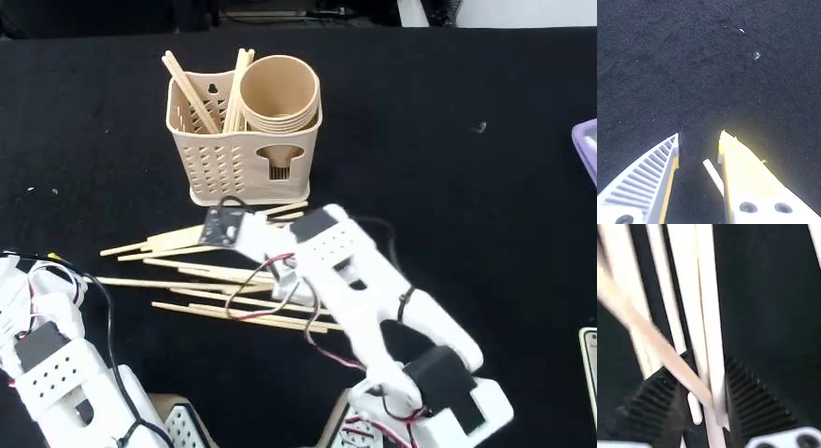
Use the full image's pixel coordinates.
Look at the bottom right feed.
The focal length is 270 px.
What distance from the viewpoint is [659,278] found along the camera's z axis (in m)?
0.132

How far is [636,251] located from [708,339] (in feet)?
0.175

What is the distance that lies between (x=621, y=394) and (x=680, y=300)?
7.0 cm

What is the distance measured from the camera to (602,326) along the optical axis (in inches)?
5.72

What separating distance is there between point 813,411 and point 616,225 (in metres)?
0.156

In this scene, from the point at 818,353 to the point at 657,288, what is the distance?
3.82 inches

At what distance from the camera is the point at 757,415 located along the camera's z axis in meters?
0.092

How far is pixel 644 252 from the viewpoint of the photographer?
0.127 m

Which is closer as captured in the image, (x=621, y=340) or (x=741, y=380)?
(x=741, y=380)

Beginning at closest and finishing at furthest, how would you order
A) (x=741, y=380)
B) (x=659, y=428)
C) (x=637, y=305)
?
(x=659, y=428), (x=741, y=380), (x=637, y=305)

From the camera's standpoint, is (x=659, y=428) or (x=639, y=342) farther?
(x=639, y=342)

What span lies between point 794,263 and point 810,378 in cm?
7.2

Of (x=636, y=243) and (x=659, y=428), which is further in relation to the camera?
(x=636, y=243)

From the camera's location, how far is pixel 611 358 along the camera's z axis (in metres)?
0.154

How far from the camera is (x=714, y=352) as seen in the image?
121mm

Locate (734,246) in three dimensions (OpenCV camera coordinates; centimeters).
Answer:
(1.2, -4.2, 12.6)

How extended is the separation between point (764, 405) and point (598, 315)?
0.314ft

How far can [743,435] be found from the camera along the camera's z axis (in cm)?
8.7

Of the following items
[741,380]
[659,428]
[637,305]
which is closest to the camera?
[659,428]

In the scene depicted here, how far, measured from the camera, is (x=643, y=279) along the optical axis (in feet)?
0.435

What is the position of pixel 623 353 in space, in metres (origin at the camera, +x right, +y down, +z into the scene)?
(-0.047, 0.010, 0.153)

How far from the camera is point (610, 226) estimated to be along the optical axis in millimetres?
121

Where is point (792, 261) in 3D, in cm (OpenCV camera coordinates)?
(4.1, -3.6, 13.0)
